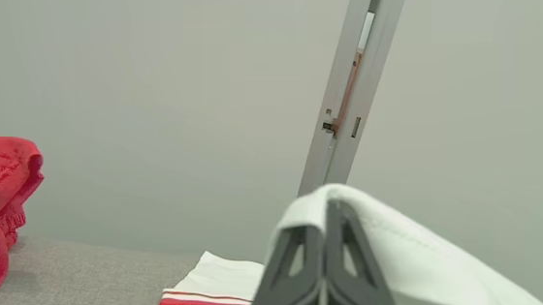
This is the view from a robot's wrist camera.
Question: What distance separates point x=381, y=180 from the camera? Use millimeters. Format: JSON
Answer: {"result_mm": 801}

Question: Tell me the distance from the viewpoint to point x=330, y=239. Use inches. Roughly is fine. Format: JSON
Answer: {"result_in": 3}

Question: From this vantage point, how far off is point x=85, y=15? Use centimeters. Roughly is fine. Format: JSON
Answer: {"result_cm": 68}

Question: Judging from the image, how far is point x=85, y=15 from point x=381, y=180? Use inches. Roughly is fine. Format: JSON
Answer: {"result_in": 20}

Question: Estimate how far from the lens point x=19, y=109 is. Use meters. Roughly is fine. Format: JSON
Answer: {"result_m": 0.71}

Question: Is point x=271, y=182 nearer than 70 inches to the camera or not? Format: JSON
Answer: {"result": true}

